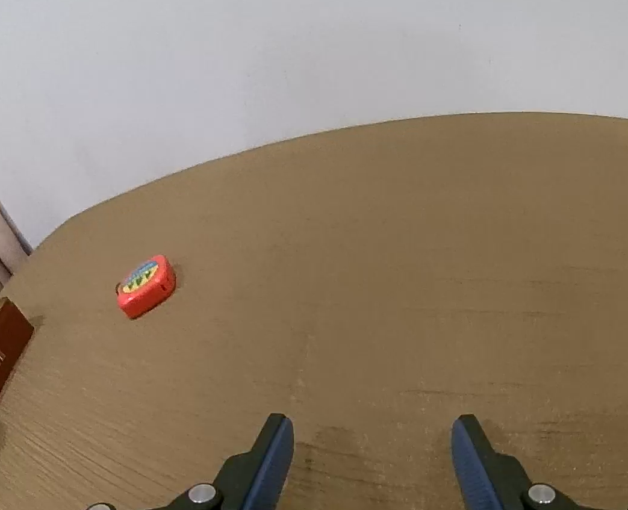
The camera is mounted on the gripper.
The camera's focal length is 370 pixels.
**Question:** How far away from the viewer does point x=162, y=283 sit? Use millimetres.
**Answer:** 243

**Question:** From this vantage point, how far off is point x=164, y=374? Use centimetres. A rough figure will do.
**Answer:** 19

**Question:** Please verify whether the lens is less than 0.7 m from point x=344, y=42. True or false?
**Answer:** true

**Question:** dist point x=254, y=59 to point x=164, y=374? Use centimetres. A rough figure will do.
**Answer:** 32

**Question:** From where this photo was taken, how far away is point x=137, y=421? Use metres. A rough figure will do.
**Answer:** 0.17

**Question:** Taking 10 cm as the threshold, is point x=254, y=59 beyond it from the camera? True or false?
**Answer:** true

